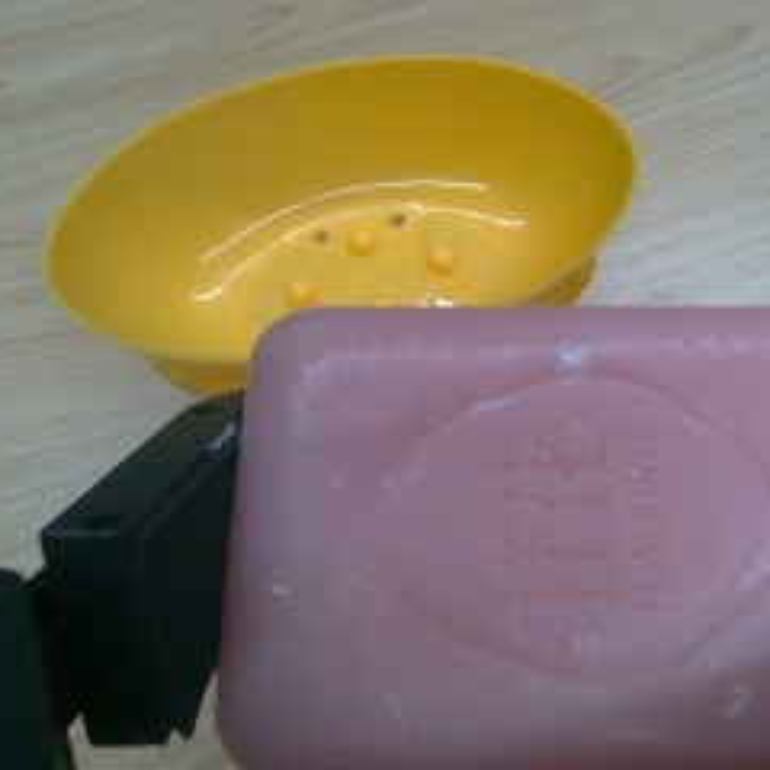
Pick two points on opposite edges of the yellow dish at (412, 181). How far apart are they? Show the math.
True size ~ 12.7 cm
Edge pixels: (49, 284), (628, 138)
Size in the image = sqrt((628 - 49)**2 + (284 - 138)**2) = 597 px
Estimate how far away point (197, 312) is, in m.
0.17
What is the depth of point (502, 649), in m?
0.07
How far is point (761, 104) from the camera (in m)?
0.24
